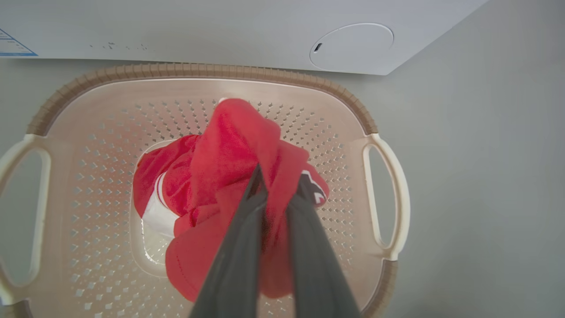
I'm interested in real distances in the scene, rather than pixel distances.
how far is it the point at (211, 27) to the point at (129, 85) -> 0.121 metres
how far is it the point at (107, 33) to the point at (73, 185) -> 0.188 metres
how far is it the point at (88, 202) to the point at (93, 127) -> 0.075 metres
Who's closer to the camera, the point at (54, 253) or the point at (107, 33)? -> the point at (54, 253)
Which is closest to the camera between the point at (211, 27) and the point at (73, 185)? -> the point at (73, 185)
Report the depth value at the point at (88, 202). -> 0.210 metres
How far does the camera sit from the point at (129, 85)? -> 0.196 metres
